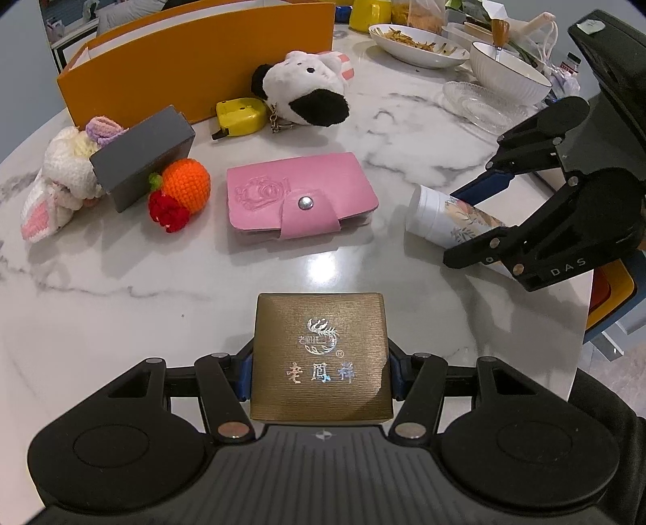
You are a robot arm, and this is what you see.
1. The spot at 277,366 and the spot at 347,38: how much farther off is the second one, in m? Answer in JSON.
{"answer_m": 0.353}
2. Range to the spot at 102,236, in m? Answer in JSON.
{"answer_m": 0.199}
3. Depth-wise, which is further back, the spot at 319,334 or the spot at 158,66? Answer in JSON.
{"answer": "spot at 158,66"}
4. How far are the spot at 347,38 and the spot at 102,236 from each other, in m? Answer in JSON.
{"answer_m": 0.557}
